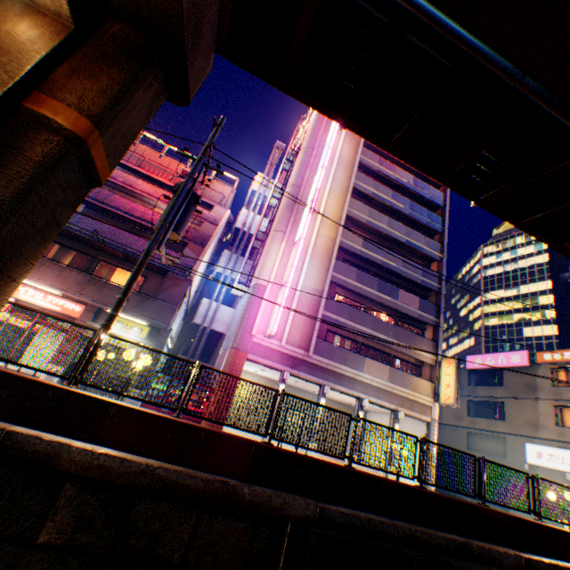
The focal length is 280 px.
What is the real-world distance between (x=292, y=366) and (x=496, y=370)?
2250 centimetres

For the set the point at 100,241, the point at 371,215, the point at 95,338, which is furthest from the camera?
the point at 371,215

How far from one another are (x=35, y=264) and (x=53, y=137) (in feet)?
6.91

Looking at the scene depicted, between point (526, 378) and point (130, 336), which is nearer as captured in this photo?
point (130, 336)

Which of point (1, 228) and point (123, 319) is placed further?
point (123, 319)

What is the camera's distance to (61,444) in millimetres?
4973

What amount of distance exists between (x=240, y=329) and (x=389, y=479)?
1219cm

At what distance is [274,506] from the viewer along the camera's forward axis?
19.0ft

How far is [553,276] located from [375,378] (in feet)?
181

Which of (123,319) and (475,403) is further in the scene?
(475,403)

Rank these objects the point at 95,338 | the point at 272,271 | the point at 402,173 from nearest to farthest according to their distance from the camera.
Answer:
the point at 95,338
the point at 272,271
the point at 402,173

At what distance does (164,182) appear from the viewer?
80.8ft

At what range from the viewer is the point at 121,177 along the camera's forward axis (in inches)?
859

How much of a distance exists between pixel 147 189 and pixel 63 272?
34.0 ft

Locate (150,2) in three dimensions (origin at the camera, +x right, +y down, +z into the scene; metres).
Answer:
(-2.33, -4.88, 4.91)

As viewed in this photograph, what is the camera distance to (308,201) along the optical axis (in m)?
21.6

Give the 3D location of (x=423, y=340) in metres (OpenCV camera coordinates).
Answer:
(10.72, 4.31, 22.06)

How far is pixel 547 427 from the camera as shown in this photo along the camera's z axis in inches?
878

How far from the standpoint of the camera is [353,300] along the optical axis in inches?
899

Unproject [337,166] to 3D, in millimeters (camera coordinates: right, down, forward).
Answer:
(4646, -10345, 24984)

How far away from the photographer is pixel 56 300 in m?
14.9

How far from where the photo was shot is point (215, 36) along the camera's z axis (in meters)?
6.84

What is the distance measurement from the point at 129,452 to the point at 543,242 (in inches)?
531
